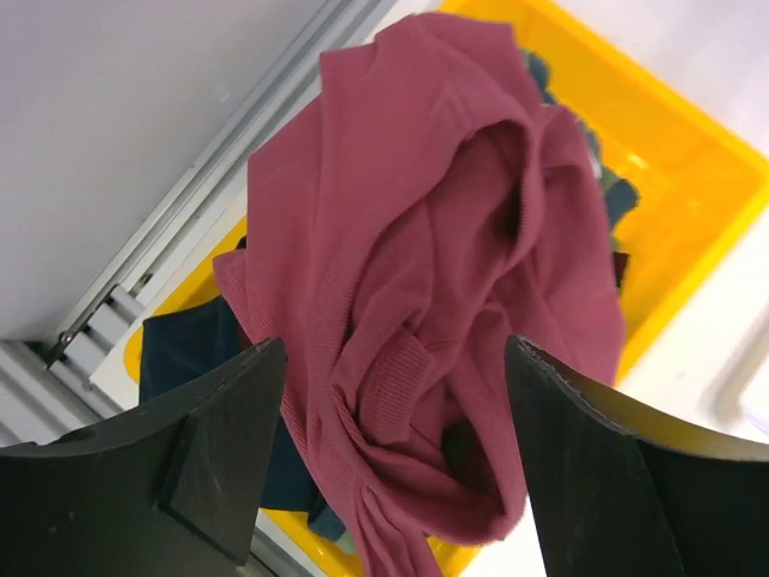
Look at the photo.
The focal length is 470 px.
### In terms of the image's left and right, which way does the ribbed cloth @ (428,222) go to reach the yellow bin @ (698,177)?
Right.

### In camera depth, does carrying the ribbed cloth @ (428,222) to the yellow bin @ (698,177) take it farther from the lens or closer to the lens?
Farther.

